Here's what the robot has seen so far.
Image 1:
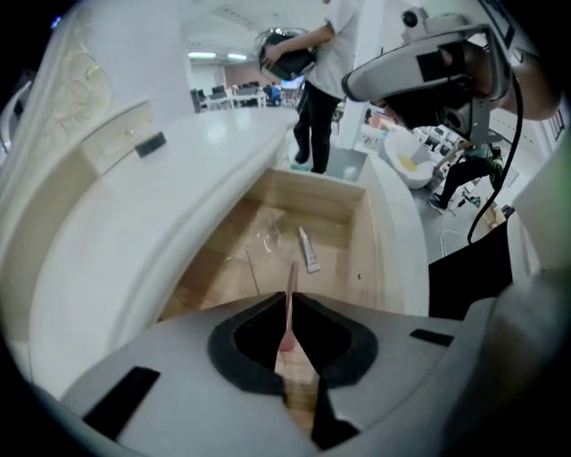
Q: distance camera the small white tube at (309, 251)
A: From the look of it, the small white tube at (309, 251) is 20.6cm from the camera.
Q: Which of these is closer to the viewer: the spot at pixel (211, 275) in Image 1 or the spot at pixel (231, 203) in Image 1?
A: Of the spot at pixel (211, 275) in Image 1 and the spot at pixel (231, 203) in Image 1, the camera is closer to the spot at pixel (231, 203) in Image 1.
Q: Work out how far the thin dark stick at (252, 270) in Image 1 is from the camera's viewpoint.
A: The depth of the thin dark stick at (252, 270) in Image 1 is 19.5cm.
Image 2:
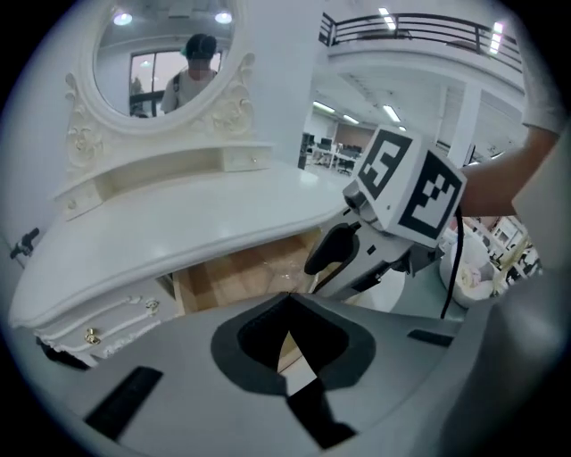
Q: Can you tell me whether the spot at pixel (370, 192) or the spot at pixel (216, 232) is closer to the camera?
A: Of the spot at pixel (370, 192) and the spot at pixel (216, 232), nearest the camera position is the spot at pixel (370, 192).
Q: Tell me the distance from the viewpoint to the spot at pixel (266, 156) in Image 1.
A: The distance from the camera to the spot at pixel (266, 156) in Image 1 is 11.5cm.
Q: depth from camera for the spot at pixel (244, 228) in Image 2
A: The photo places the spot at pixel (244, 228) in Image 2 at a depth of 20.5cm.
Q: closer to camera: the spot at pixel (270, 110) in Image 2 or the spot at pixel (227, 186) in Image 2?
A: Measured from the camera, the closer of the spot at pixel (270, 110) in Image 2 and the spot at pixel (227, 186) in Image 2 is the spot at pixel (227, 186) in Image 2.
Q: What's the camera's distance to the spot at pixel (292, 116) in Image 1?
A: The scene depth at the spot at pixel (292, 116) in Image 1 is 19.8cm.
